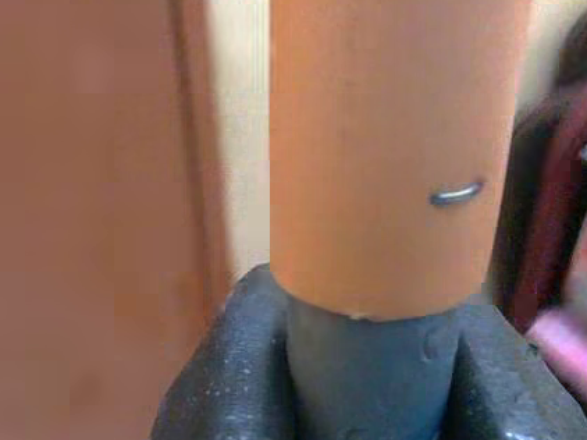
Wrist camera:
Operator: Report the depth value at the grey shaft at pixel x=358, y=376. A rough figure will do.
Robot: 2 inches
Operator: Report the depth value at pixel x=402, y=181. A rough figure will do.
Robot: 2 inches
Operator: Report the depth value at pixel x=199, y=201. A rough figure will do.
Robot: 31 inches
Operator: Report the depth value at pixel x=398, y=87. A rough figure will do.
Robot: 2 inches
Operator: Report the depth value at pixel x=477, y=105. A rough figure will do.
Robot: 2 inches
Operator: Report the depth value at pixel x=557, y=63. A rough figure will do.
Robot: 34 inches
